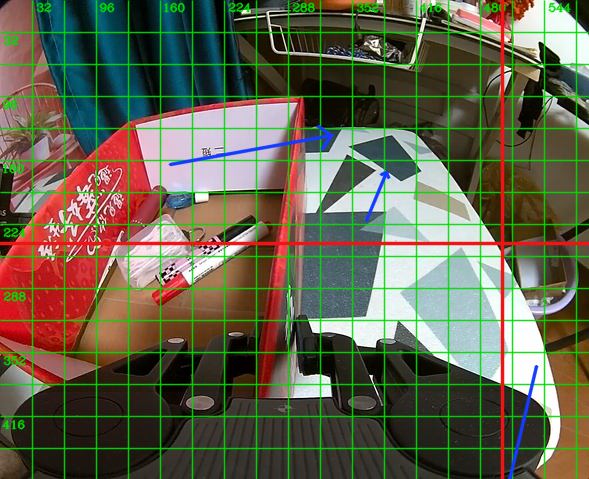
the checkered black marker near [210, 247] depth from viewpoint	272 mm
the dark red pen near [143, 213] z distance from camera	303 mm
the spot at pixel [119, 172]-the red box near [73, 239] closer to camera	the red box near [73, 239]
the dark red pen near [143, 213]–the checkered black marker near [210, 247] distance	109 mm
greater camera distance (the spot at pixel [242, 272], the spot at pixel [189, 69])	the spot at pixel [189, 69]
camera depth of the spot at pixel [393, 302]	237 mm
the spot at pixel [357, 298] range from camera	244 mm
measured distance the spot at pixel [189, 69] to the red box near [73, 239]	443 mm
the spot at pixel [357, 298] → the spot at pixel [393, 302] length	35 mm
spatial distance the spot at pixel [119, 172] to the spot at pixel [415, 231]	358 mm
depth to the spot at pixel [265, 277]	259 mm
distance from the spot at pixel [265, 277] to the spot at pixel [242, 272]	24 mm
